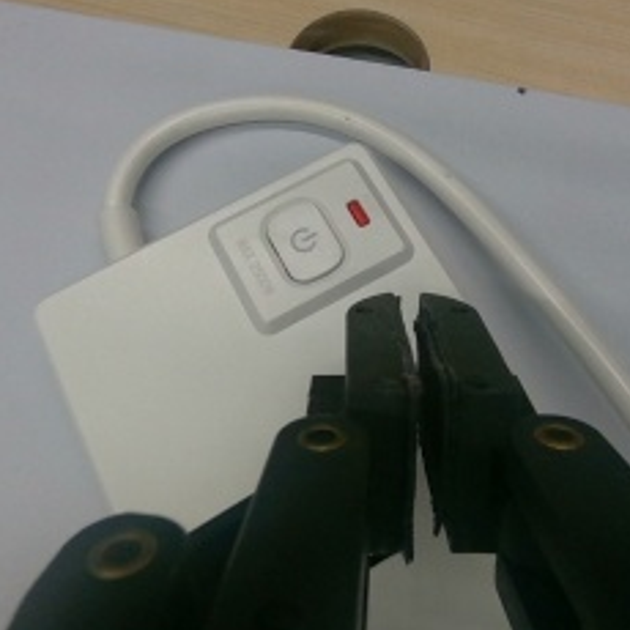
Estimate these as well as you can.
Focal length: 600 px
The power button at 302,234 has a width of 1.3 centimeters.
The camera is separated from the power button at 302,234 by 13.1 centimeters.
